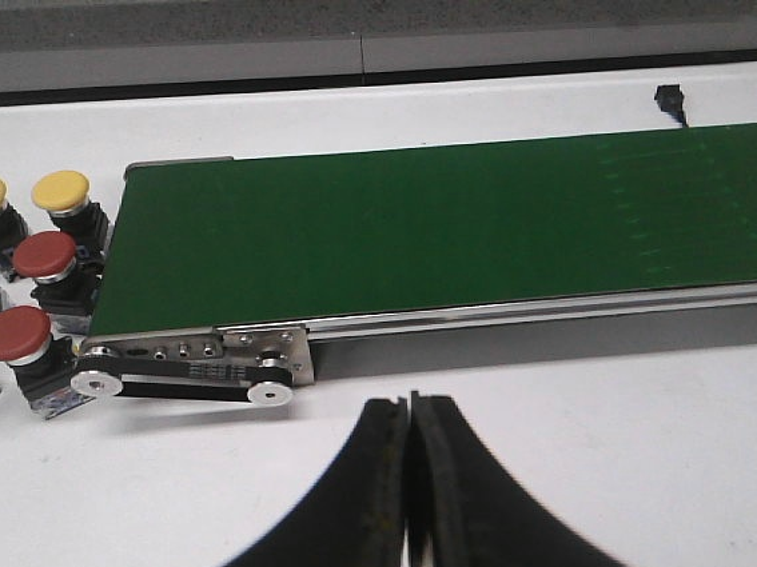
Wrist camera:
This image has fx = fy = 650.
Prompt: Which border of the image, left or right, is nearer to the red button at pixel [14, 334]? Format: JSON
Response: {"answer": "left"}

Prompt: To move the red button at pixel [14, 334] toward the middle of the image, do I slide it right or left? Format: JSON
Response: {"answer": "right"}

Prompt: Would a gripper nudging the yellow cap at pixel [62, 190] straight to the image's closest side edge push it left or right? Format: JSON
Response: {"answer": "left"}

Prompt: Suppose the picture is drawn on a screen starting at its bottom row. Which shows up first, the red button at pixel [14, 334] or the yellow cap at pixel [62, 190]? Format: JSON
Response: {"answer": "the red button"}

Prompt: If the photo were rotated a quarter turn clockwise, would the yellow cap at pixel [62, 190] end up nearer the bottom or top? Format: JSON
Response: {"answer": "top"}

